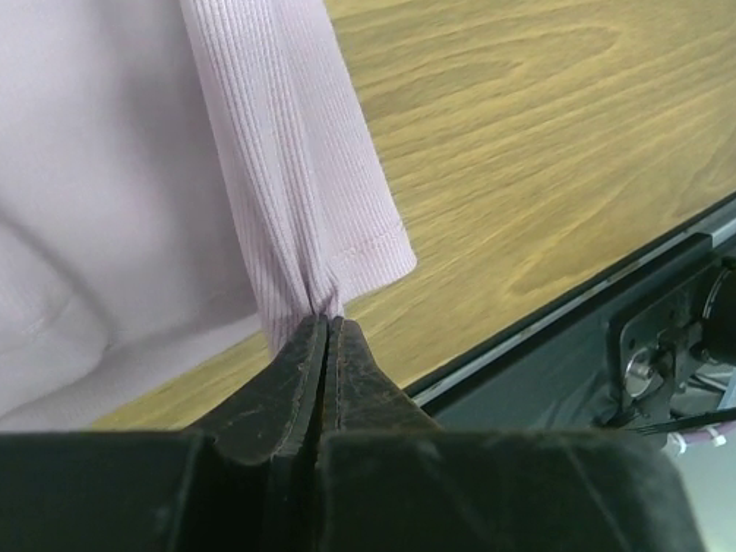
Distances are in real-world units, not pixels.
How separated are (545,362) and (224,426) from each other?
23.5 centimetres

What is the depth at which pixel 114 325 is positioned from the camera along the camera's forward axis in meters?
0.16

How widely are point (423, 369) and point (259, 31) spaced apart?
15.0 cm

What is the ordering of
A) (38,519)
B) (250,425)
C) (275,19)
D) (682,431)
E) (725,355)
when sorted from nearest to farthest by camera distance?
1. (38,519)
2. (250,425)
3. (275,19)
4. (725,355)
5. (682,431)

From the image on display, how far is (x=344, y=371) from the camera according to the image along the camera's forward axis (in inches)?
4.09

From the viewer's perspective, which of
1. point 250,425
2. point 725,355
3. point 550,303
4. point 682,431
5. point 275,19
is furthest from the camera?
point 682,431

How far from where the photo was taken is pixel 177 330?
17.3cm

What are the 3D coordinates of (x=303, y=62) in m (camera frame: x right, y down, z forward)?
(-0.019, -0.062, 0.166)

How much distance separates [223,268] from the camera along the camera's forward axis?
0.18 m

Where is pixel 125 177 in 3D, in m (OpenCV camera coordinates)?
(-0.067, -0.027, 0.156)

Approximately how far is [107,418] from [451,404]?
0.14 meters

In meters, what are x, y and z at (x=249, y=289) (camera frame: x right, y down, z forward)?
(-0.038, 0.004, 0.182)

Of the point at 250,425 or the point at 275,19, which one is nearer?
the point at 250,425

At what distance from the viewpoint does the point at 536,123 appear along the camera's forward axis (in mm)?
245

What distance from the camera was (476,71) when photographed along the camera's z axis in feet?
0.72

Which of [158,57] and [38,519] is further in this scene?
[158,57]

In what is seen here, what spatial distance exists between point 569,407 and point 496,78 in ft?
0.59

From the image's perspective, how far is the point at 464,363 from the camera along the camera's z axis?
254 mm

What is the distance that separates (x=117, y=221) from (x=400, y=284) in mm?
106

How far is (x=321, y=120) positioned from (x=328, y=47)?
0.02 m

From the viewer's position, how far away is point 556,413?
303mm

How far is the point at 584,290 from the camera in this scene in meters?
0.29

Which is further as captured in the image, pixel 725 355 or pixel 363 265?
pixel 725 355
